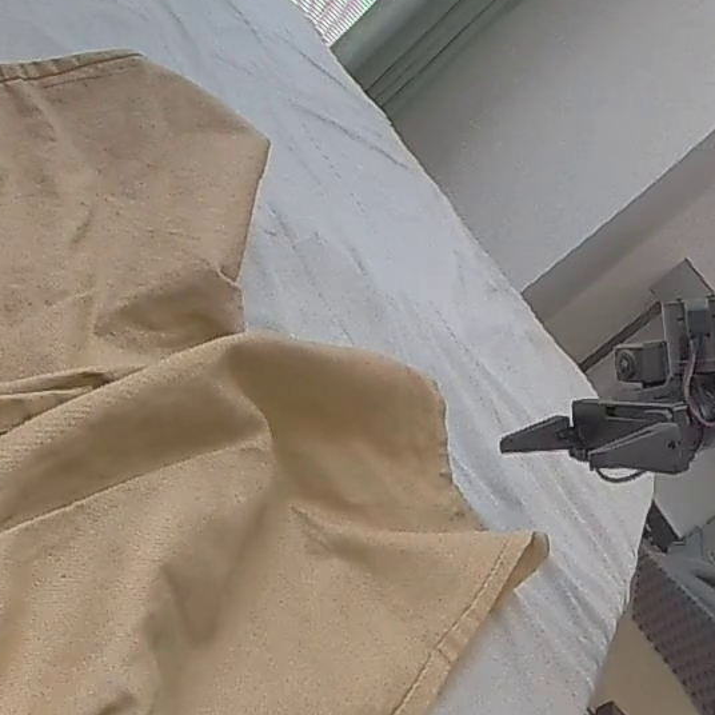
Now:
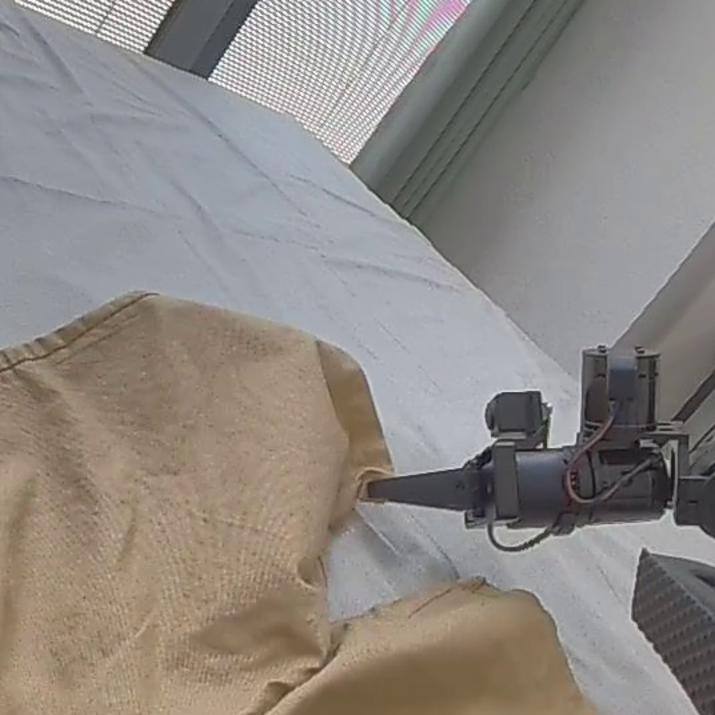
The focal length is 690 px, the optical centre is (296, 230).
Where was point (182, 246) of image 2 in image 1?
[160, 49]
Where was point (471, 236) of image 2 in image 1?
[433, 141]
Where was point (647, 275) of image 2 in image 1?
[594, 208]
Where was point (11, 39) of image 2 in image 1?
out of view
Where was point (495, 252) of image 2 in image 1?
[453, 160]
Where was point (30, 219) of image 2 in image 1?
out of view
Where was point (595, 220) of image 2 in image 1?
[555, 147]
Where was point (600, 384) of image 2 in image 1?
moved
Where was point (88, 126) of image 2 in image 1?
out of view
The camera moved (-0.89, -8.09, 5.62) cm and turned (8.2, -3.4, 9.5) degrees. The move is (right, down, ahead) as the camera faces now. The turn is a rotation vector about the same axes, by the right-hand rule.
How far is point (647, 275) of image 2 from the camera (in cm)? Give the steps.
Match in image 1: (594, 208)
Lens distortion: too large to triangulate
Depth ≈ 200.2 cm
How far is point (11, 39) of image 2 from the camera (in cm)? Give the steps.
Match in image 1: out of view, so can't triangulate
Depth ≈ 90.7 cm
